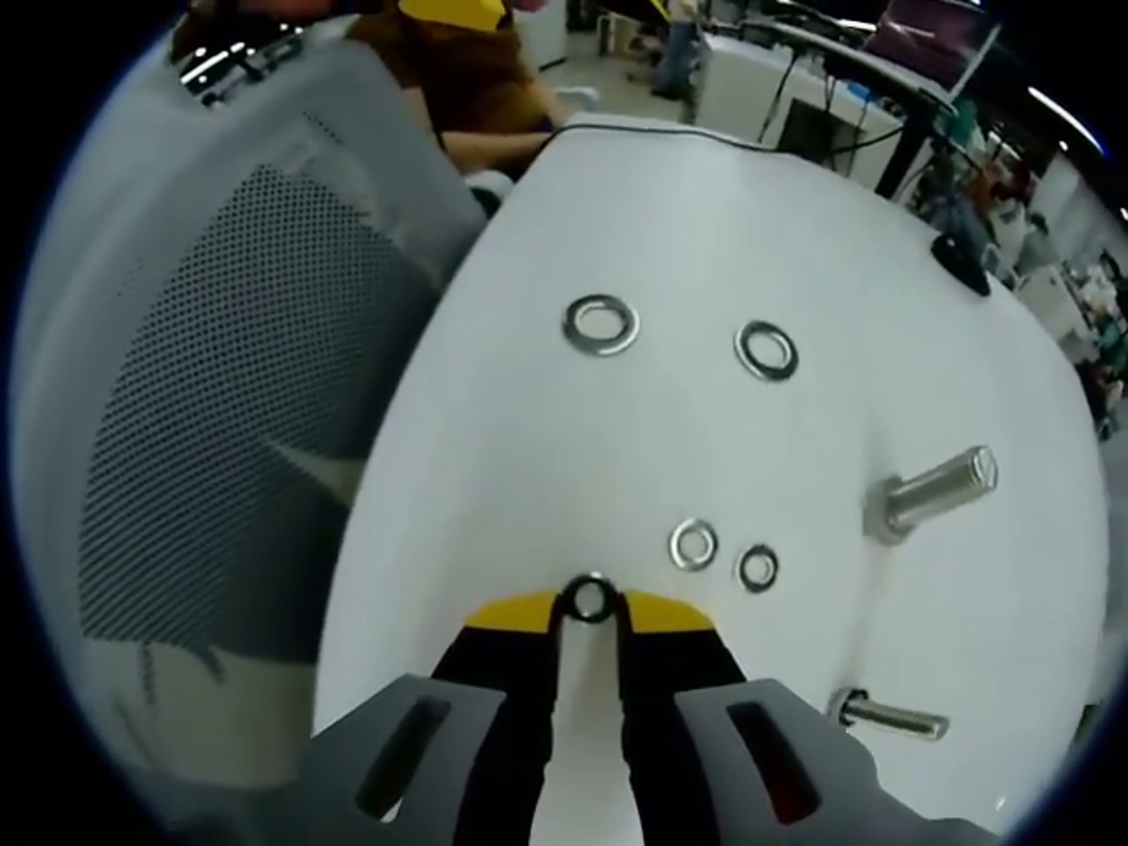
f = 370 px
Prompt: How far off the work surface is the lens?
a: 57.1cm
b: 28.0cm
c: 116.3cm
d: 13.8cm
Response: d: 13.8cm

